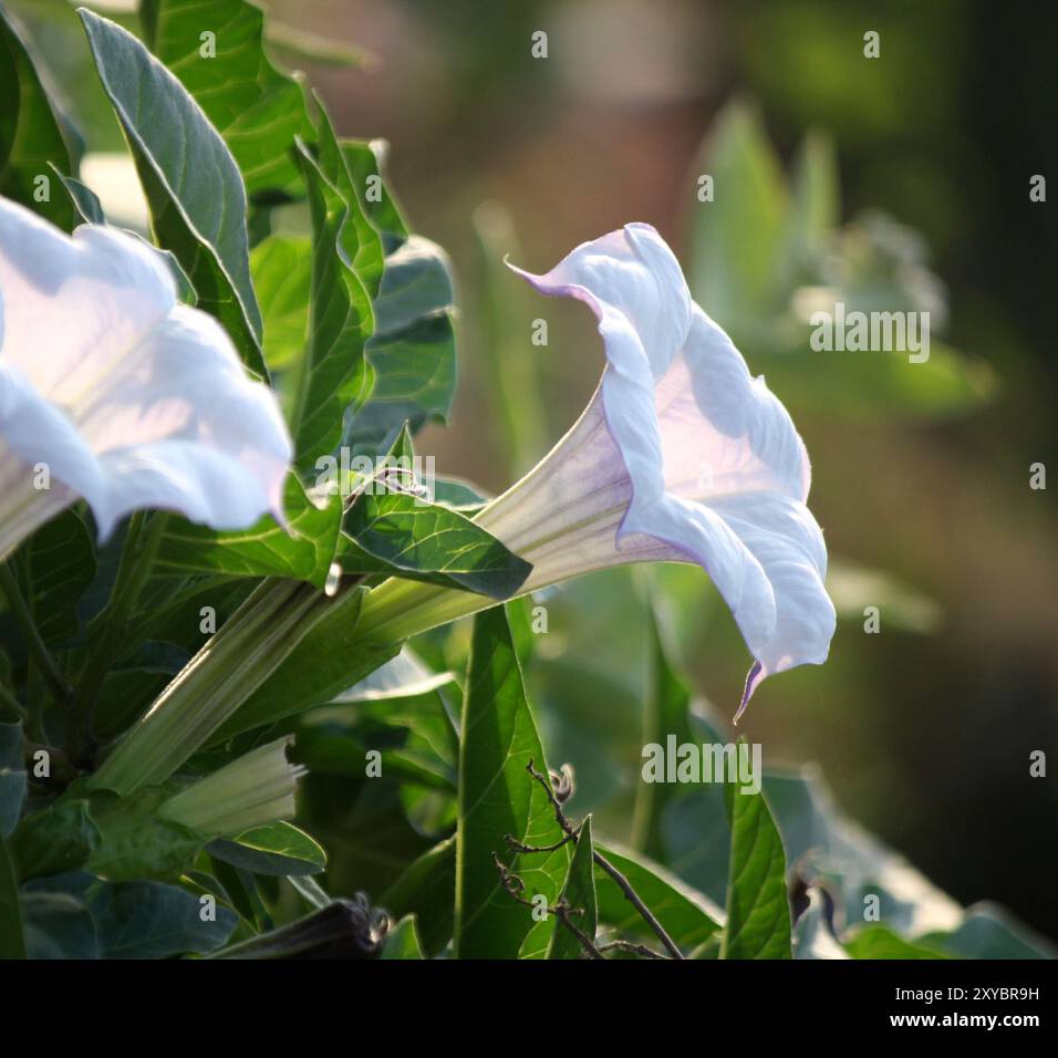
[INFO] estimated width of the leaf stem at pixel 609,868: 0.3cm
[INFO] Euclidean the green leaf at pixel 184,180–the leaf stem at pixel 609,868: 22.3cm
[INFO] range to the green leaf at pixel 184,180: 59.4cm
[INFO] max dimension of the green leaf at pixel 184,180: 11.0cm
